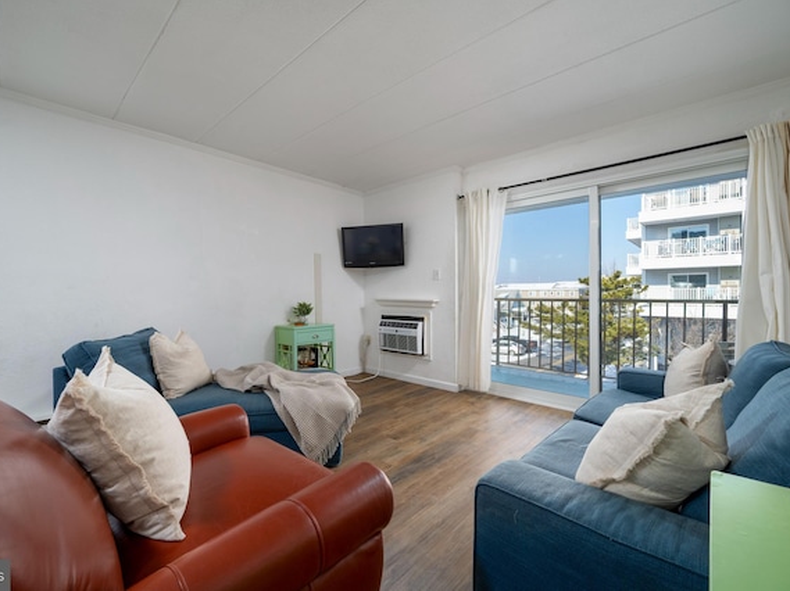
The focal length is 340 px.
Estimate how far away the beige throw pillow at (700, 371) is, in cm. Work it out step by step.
Opposite edges: (663, 380), (727, 362)
Real span ~ 33.5 cm
Span in pixels = sqrt((727 - 663)**2 + (380 - 362)**2) = 66 px
Distance from the camera = focal length * real span / span in pixels = 340 * 33.5 / 66 = 172.6 cm
